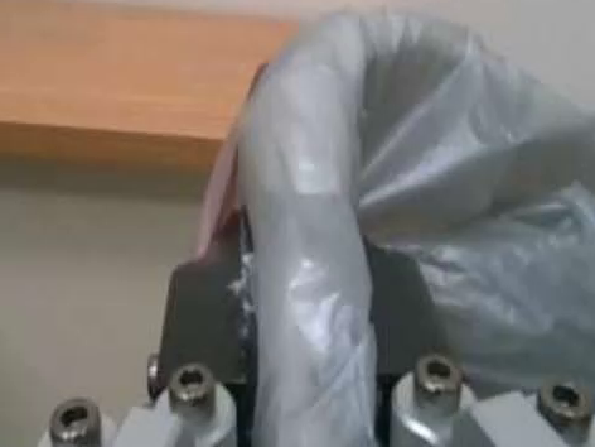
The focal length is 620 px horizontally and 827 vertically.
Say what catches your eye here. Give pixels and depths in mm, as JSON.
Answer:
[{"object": "table", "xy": [49, 70], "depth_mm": 362}, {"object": "bag", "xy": [517, 245], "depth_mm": 189}]

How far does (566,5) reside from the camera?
2.193 feet

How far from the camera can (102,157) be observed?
0.974 ft

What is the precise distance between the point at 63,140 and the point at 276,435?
0.225 m

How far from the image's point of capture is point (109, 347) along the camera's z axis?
34.0cm

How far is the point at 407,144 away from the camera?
179mm

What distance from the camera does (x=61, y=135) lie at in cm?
28.9

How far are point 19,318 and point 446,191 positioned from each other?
0.248m

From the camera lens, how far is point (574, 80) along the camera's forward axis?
69.4 centimetres

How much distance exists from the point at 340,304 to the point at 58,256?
249 mm

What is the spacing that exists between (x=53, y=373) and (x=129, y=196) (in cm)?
9.3

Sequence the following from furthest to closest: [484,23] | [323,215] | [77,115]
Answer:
1. [484,23]
2. [77,115]
3. [323,215]

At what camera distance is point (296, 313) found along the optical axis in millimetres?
110

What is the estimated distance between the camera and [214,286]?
125mm

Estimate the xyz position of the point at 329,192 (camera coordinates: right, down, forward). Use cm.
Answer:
(0.6, -0.5, 12.6)

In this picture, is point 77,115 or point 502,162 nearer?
point 502,162

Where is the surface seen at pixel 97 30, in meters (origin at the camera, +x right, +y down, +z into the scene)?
(-0.157, -0.114, 0.466)

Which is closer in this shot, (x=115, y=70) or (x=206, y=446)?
(x=206, y=446)
